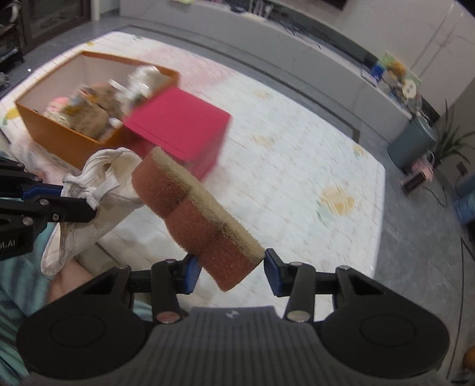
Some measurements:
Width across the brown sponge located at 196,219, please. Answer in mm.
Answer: 35 mm
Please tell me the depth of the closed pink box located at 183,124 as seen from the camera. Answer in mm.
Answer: 285 mm
